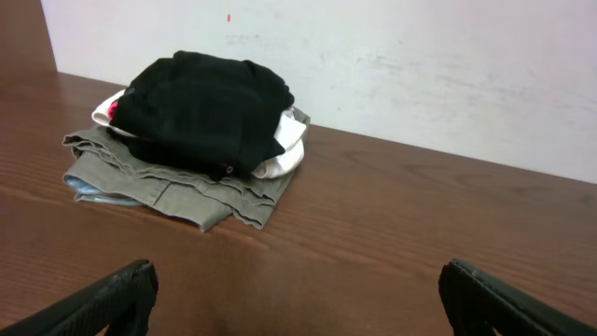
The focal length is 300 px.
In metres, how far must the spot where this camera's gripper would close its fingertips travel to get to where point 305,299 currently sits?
0.201

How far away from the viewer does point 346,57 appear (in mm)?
539

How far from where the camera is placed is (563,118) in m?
0.553

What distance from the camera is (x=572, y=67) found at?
1.676ft

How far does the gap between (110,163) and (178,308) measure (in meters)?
0.189

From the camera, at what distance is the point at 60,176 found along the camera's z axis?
1.156ft

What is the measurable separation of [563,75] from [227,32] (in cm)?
59.2

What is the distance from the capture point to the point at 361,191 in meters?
0.439

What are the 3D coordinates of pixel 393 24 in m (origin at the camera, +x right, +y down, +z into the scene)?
(0.153, -0.242, 0.506)

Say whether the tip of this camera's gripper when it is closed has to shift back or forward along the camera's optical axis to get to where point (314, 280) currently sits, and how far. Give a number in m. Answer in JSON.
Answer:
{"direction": "forward", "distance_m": 0.200}

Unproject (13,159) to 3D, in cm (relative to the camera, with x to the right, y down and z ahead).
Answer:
(-35.1, -1.2, 36.5)

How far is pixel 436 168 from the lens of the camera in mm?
545

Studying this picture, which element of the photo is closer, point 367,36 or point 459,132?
point 367,36

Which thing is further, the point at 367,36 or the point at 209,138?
the point at 367,36

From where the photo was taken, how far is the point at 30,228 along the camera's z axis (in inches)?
11.24

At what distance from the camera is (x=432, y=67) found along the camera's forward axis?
0.533m

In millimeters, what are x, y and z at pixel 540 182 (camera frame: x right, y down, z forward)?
(459, 26, 576)

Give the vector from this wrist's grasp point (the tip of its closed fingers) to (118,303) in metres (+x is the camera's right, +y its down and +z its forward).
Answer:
(-0.045, 0.001, -0.019)

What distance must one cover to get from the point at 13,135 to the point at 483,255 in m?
0.633

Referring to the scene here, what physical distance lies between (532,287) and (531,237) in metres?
0.108

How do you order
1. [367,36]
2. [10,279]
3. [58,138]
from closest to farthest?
[10,279] → [58,138] → [367,36]

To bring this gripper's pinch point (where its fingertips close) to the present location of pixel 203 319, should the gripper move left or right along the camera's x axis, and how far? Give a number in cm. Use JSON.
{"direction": "left", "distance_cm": 7.8}

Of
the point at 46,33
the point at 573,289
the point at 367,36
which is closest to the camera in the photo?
the point at 573,289

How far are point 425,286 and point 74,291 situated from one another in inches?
12.72

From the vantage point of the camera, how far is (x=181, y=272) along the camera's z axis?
0.908 feet

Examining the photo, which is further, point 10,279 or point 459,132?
point 459,132

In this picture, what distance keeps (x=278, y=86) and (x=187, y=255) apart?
0.274 m
